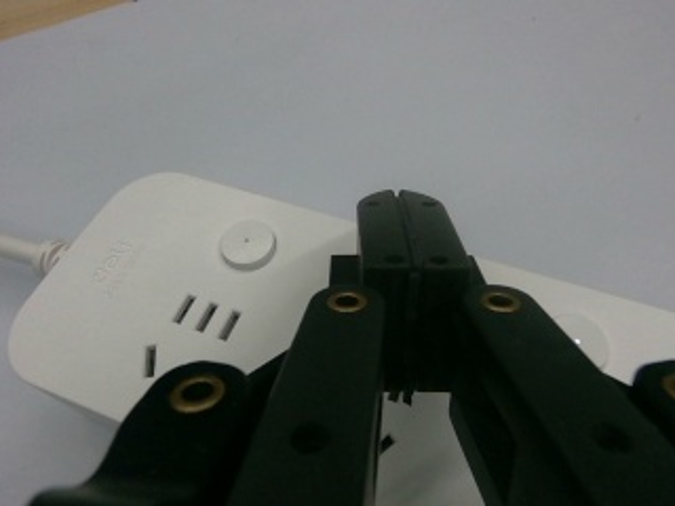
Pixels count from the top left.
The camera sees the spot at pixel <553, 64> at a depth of 8 in.
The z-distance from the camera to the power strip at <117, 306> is 5 in.
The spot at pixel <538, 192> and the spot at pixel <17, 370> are 7 in apart.
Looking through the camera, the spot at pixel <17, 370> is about 4 in away.
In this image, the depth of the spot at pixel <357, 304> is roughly 3 in.
